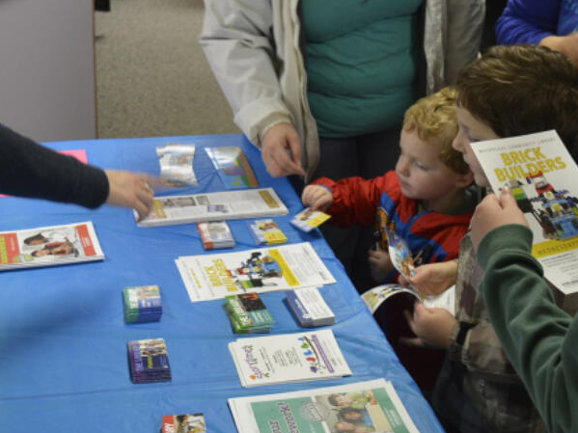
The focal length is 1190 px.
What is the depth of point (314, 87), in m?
2.179
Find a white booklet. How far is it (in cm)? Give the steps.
Pixel: (323, 424)
Edge pixels: (238, 429), (411, 419)
Apparent span = √((411 − 238)² + (429 − 419)²) = 173 px
Physical span ≈ 21.1 cm
Depth = focal length × physical span / apparent span = 1190 × 21.1 / 173 = 145.1 cm
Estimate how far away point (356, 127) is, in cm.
218.5
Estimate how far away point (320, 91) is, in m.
2.180
